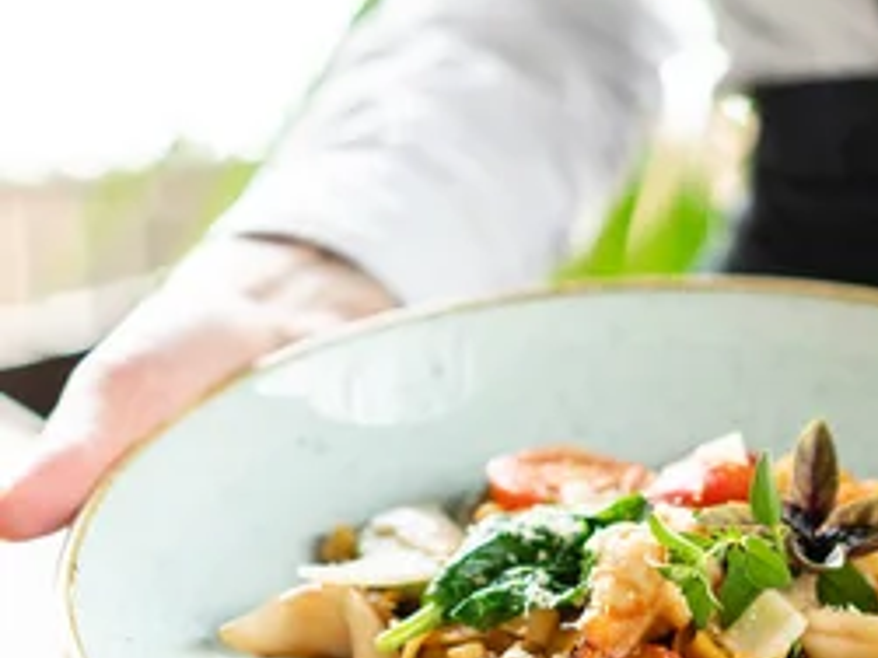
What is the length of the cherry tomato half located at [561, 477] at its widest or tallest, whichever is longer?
3.7 centimetres.
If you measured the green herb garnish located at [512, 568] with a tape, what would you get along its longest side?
6.5 centimetres.
